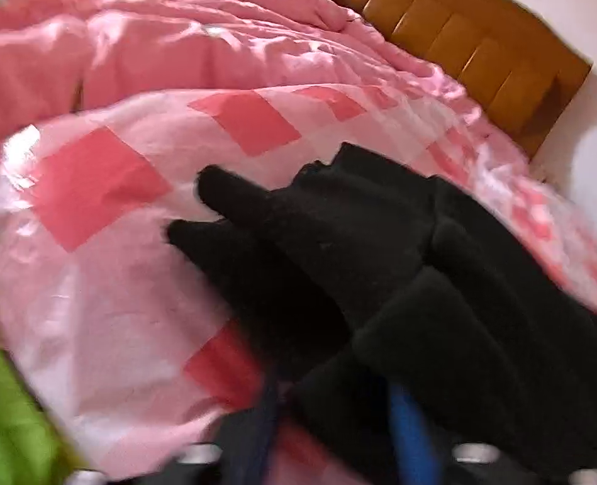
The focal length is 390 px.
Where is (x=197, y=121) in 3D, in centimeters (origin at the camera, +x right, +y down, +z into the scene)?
(-5.7, -6.9, 20.6)

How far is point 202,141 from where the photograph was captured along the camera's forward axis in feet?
0.645

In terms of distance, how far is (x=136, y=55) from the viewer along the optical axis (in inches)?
12.92

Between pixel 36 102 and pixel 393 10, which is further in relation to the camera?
pixel 393 10

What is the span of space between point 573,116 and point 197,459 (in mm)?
1984

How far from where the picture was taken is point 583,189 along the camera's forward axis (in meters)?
1.528

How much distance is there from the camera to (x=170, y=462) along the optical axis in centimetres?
7.1

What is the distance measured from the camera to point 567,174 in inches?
60.90

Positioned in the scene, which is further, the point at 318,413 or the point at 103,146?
the point at 103,146

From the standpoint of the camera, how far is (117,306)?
11.7cm

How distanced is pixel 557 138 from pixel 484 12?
2.268ft

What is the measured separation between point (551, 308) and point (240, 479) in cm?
18.6

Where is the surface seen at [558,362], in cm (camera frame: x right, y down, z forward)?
(12.7, 5.6, 15.3)

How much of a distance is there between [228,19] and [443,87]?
0.857m

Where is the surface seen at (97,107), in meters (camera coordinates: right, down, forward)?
(-0.184, -0.126, 0.304)

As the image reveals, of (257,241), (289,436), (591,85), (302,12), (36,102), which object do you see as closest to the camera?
(289,436)

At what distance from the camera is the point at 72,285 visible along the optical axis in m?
0.116

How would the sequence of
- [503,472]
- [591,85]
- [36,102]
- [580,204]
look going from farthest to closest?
1. [580,204]
2. [591,85]
3. [36,102]
4. [503,472]

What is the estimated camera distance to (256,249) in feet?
0.452

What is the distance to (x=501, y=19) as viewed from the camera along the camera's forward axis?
1.329m

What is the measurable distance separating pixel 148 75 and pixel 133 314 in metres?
0.304

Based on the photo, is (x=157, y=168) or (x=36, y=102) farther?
(x=36, y=102)

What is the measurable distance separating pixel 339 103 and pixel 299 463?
0.946 feet
